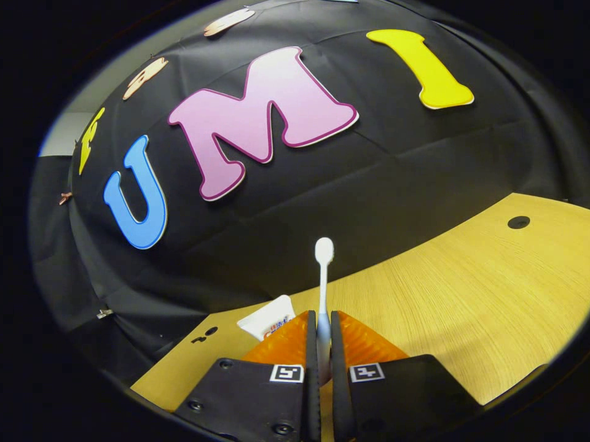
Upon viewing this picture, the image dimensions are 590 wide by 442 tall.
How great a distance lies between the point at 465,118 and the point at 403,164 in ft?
0.686

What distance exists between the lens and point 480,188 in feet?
0.920

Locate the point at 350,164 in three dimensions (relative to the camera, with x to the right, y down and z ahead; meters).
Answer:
(0.098, -0.117, 0.333)

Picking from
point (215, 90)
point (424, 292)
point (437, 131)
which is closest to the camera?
point (424, 292)

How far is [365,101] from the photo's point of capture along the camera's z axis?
11.23 inches

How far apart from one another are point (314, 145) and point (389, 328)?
1.166ft

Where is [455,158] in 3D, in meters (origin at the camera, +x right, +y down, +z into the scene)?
(0.314, -0.147, 0.278)

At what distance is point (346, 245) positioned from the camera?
0.397 m

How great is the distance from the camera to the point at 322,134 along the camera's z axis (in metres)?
0.323

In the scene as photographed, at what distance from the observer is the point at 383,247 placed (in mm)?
384

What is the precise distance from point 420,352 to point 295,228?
0.329 metres

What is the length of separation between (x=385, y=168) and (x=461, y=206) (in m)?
0.204

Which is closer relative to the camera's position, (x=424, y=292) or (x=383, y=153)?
(x=424, y=292)

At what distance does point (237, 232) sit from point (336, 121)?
1.071ft

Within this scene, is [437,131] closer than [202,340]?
Yes

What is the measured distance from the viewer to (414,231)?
1.168 feet

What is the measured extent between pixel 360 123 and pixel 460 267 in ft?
1.083

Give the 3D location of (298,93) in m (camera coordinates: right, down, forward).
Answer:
(-0.002, -0.275, 0.301)

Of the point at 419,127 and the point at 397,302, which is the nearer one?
the point at 397,302

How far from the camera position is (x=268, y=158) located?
1.156 feet

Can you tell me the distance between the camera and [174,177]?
0.395 metres

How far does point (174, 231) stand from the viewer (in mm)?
454

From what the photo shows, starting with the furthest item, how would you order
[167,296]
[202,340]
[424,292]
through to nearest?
1. [167,296]
2. [202,340]
3. [424,292]
